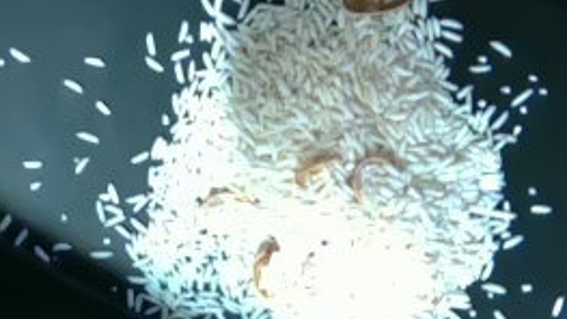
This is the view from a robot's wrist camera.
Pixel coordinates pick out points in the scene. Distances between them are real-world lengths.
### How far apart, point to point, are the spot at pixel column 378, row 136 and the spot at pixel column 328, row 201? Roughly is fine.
24 mm

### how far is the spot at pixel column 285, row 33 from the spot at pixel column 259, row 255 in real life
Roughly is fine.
68 mm

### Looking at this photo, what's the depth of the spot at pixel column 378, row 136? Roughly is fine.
215 mm

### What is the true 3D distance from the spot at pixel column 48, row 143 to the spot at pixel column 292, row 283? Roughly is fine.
87 mm

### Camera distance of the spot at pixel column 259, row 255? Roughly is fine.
218 mm

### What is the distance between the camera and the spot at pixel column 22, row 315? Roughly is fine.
192 mm

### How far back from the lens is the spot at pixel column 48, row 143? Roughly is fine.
210 mm

